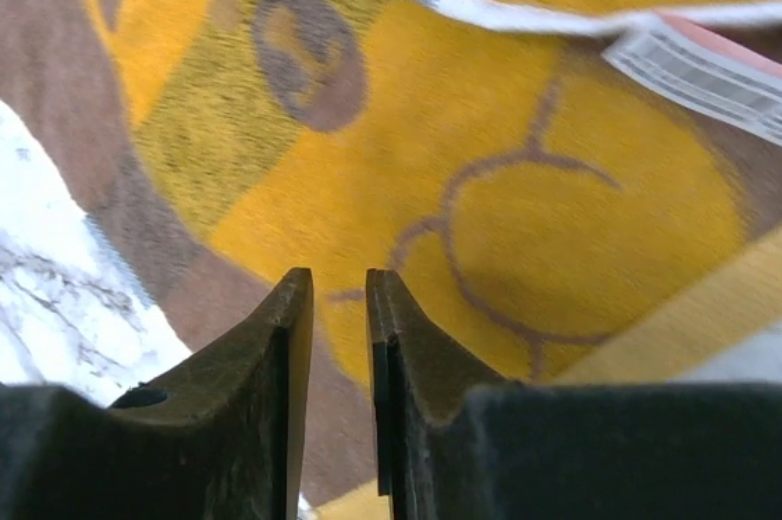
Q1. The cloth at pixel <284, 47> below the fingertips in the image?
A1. no

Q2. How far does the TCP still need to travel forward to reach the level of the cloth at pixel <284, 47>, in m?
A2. about 0.07 m

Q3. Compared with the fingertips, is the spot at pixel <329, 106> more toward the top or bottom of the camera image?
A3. top

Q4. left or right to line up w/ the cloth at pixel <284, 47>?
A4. left

